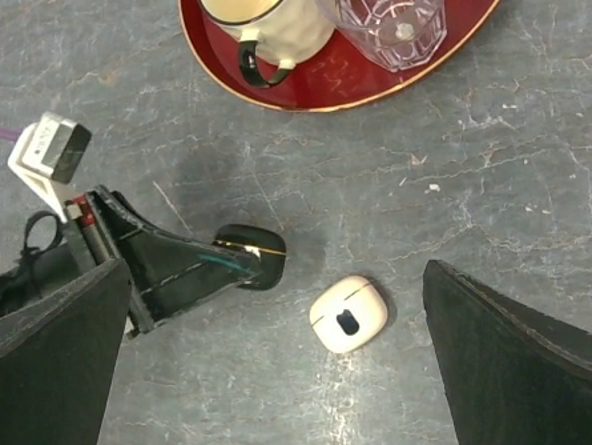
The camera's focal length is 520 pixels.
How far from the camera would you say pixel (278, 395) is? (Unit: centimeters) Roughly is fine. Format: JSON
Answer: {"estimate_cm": 40}
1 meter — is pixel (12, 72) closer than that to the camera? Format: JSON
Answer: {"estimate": true}
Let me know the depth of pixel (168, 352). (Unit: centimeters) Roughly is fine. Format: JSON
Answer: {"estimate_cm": 45}
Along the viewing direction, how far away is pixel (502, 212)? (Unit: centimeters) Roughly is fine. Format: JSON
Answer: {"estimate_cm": 36}
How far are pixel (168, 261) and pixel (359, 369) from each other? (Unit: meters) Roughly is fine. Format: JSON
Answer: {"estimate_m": 0.16}
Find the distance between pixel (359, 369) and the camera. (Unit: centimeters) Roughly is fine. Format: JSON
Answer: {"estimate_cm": 38}
